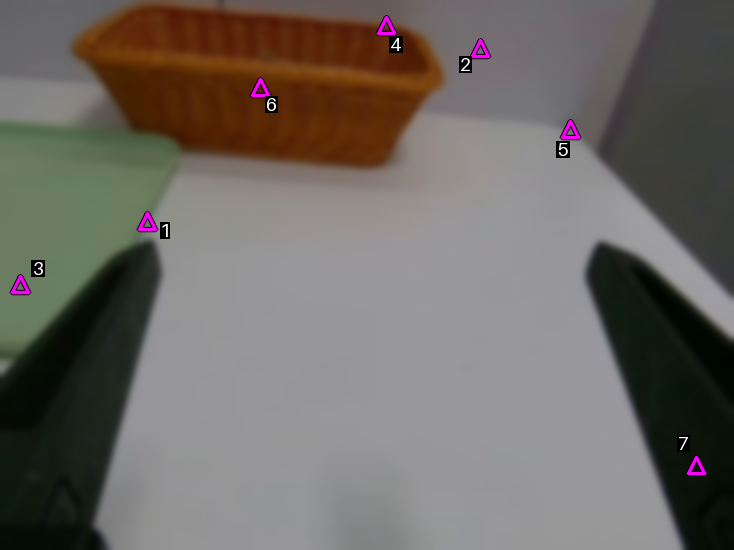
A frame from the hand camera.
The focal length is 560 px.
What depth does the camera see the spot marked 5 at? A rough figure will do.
About 67 cm
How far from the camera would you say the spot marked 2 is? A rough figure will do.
About 61 cm
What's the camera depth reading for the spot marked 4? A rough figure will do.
About 57 cm
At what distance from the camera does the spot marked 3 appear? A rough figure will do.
About 30 cm
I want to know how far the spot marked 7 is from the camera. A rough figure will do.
About 8 cm
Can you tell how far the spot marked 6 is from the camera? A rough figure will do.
About 43 cm
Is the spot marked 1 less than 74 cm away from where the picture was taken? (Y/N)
Y
